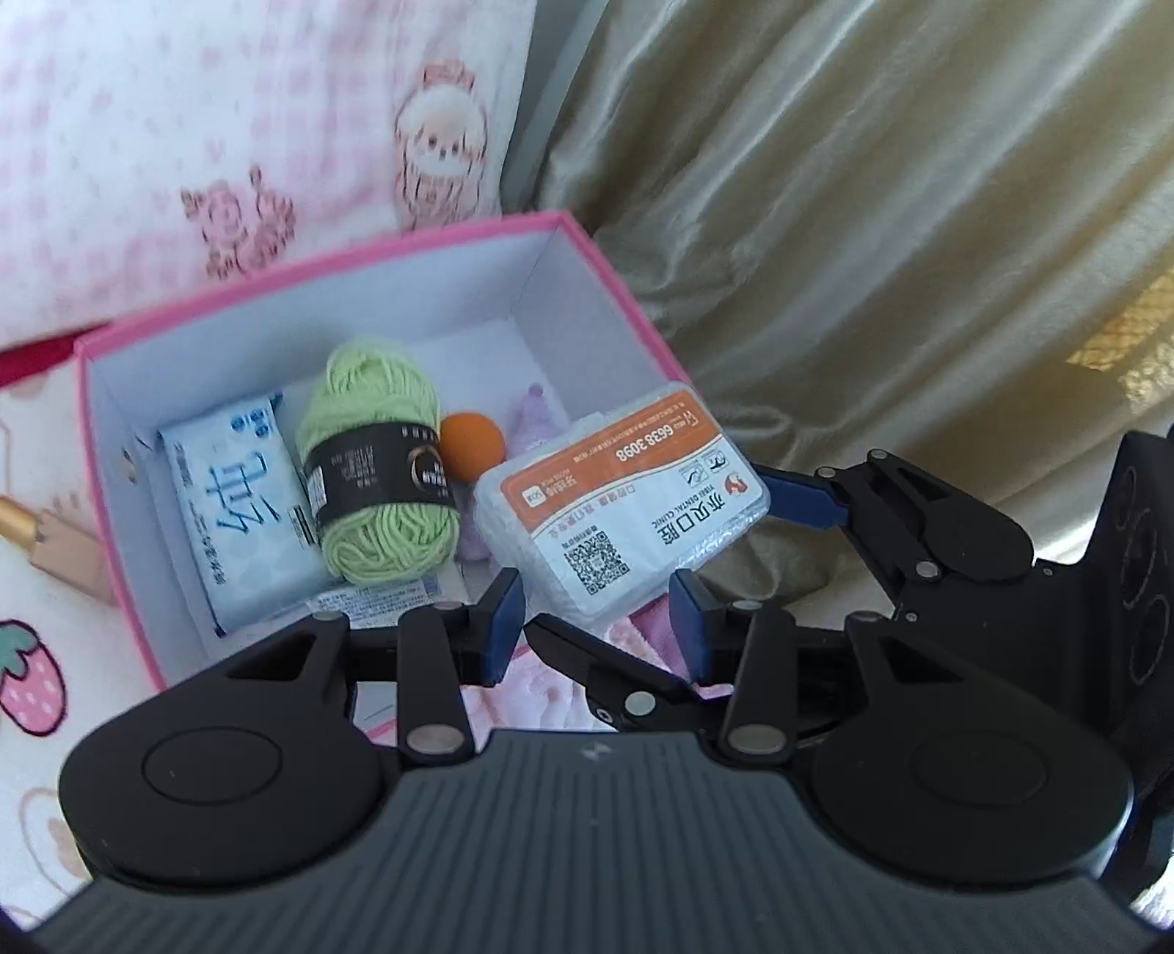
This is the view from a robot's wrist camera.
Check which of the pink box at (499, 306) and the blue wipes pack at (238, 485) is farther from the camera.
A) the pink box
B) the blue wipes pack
A
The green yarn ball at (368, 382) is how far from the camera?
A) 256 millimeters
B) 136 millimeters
A
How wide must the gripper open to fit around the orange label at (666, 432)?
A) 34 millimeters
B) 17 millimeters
B
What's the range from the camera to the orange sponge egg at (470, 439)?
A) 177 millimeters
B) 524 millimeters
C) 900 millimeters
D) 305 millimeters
D
